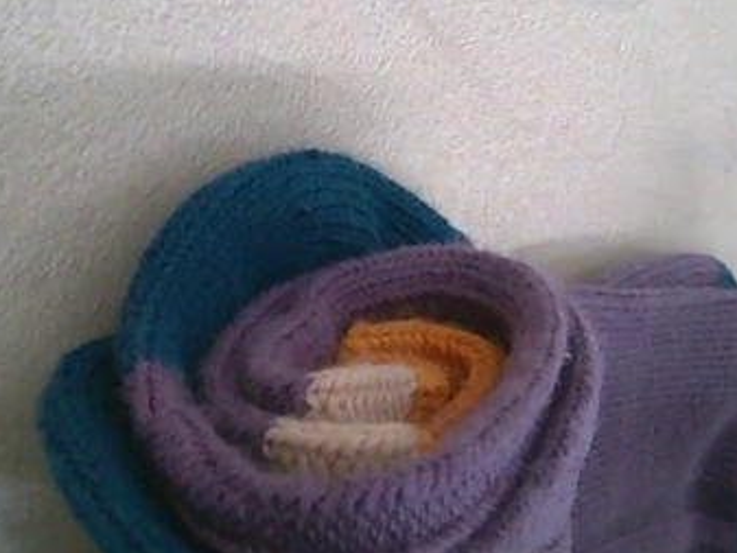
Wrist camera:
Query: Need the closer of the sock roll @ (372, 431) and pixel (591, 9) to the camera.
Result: The sock roll @ (372, 431), I think.
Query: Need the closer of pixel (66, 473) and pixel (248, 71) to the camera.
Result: Pixel (66, 473), I think.
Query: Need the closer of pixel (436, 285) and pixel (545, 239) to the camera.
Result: Pixel (436, 285), I think.
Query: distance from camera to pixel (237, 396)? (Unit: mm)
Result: I'd estimate 81 millimeters.
